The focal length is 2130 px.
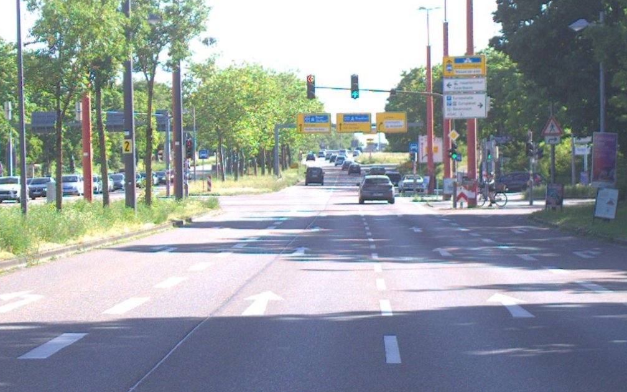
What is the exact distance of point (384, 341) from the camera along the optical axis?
19325 millimetres

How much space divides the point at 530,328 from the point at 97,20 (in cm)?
2780

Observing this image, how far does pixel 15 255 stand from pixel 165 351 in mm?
16677

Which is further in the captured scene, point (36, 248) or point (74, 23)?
point (74, 23)

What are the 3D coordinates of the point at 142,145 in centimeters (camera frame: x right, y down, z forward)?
(-510, -149, 6337)

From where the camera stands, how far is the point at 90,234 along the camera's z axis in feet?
144

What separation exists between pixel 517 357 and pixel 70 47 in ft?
103

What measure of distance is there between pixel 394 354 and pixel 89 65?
31.1m

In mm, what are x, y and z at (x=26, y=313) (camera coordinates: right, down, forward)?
(-3039, 1243, 22471)

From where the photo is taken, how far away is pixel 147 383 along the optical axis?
15317 millimetres

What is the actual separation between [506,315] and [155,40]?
117 feet

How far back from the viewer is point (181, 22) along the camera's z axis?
66.9m

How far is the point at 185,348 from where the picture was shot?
60.6 ft

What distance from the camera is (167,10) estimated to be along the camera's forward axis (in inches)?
2273

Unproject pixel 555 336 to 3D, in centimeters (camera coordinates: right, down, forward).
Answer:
(226, 131, 2009)

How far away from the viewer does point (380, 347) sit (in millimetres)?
18727

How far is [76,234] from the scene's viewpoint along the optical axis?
139 feet

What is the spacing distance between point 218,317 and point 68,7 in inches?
1012

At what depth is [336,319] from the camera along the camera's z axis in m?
22.0
